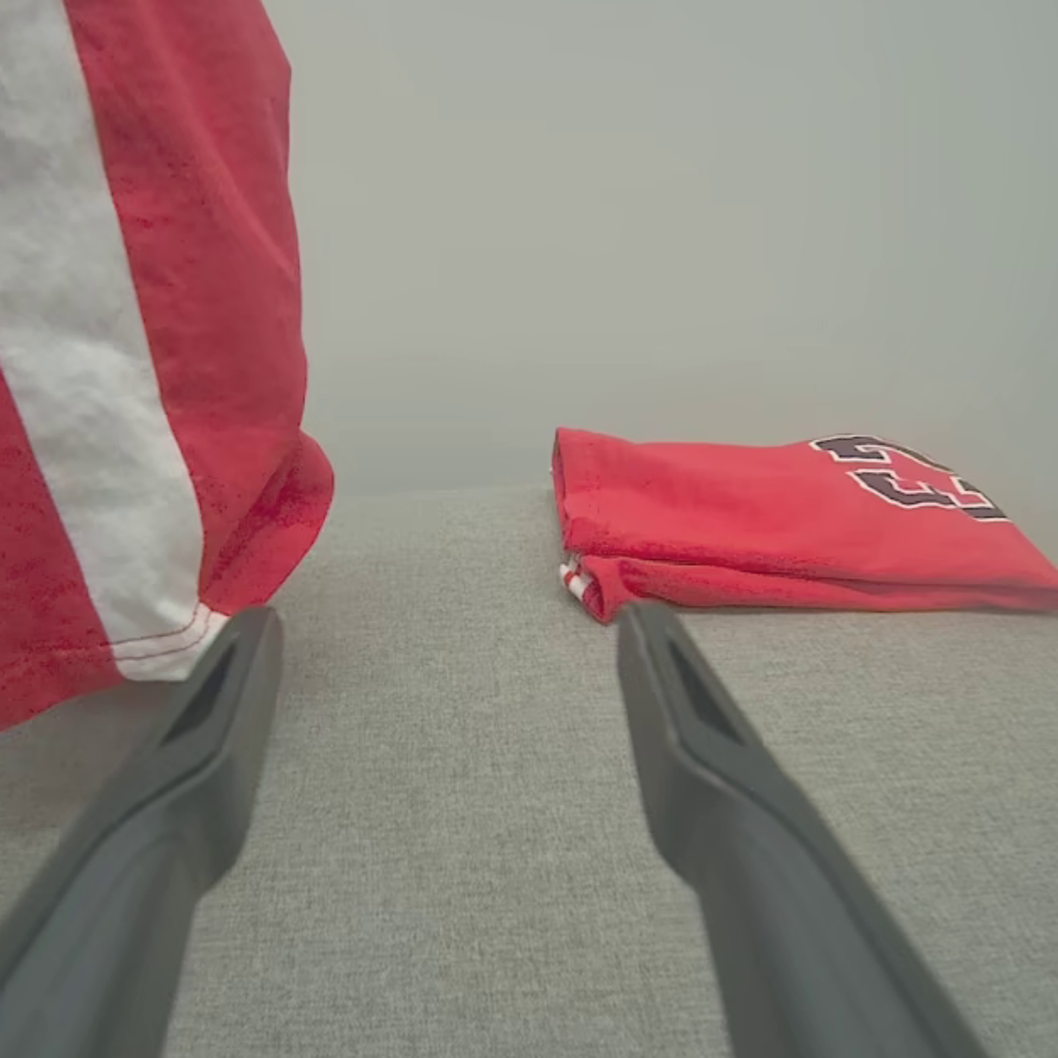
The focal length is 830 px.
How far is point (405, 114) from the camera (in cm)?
64.3
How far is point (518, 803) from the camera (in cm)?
25.4
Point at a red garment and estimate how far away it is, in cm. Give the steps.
Location: (833, 520)
Endpoints: (560, 525), (1004, 515)
Apparent size = √((1004 - 560)² + (525 - 515)²) = 444 px
Actual size ≈ 20.3 cm
Depth = focal length · actual size / apparent size = 830 · 20.3 / 444 = 37.9 cm
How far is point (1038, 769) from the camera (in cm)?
25.5
